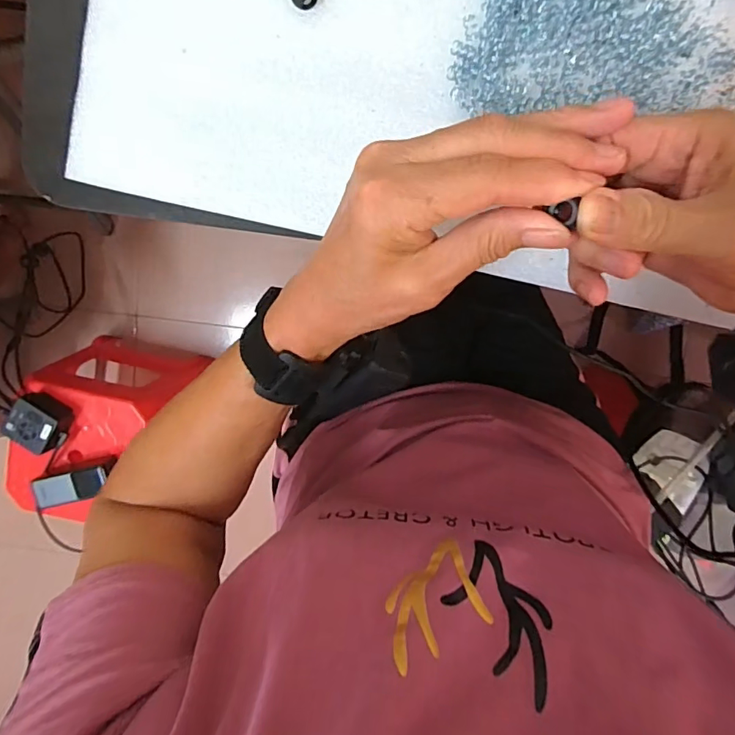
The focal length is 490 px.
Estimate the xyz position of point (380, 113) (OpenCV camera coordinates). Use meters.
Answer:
(0.008, -0.152, 0.281)

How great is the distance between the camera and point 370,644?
0.219 metres

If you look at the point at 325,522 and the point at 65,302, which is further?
the point at 65,302

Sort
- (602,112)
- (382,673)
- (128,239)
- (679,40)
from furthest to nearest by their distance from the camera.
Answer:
(128,239) → (679,40) → (382,673) → (602,112)

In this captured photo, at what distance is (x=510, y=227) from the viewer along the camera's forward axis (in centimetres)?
19.0

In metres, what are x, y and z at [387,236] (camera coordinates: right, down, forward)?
(0.008, -0.051, 0.187)

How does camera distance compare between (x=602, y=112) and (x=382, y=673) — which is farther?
(x=382, y=673)

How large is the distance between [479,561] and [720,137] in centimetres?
21.7

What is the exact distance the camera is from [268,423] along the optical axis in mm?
303

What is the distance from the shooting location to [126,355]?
1.133 meters

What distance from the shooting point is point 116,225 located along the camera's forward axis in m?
1.063

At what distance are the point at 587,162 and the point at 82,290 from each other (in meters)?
1.171

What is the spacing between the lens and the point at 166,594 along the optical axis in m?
0.266

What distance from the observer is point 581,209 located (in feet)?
0.597

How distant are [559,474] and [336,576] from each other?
0.643ft

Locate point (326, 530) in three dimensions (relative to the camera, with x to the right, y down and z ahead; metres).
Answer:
(-0.022, 0.090, 0.279)

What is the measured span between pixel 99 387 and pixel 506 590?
3.684ft

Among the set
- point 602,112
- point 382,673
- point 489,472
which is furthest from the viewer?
point 489,472

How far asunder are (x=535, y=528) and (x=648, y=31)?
0.947 feet

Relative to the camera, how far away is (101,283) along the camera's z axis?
1.098 meters

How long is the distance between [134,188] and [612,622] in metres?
0.360

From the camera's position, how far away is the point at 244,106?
287mm

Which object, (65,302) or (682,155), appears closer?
(682,155)
